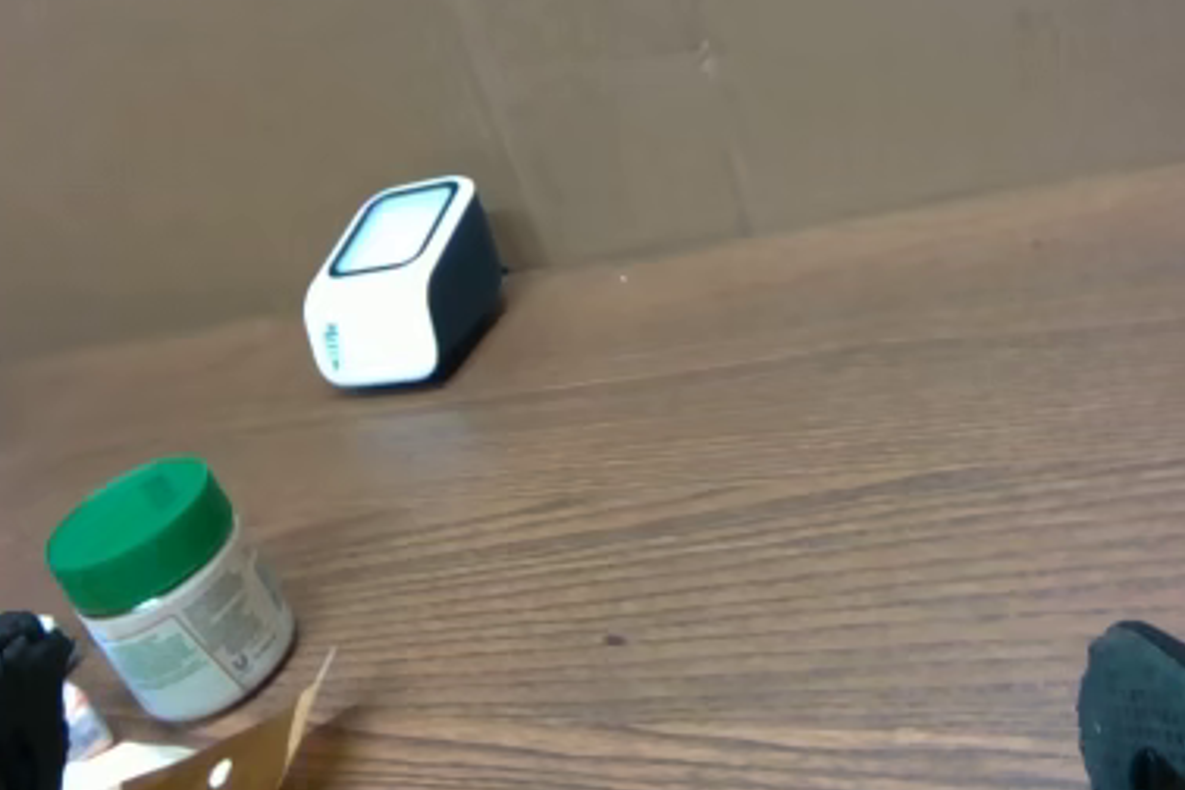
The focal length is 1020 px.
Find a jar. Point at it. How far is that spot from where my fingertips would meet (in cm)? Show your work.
Where the fingertips would meet: at (596, 670), depth ≈ 9.5 cm
Jar: at (158, 568), depth ≈ 36.7 cm
Forward = object depth − fingertip depth = 36.7 − 9.5 = 27.2 cm
Right of the fingertips ≈ -16.0 cm
Down from the fingertips ≈ 6.4 cm
Distance = √(forward² + right² + down²) = √(27.2² + (-16.0)² + 6.4²) = 32.2 cm
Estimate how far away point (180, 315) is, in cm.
87.1
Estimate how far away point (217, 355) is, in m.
0.762
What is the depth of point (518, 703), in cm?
35.1
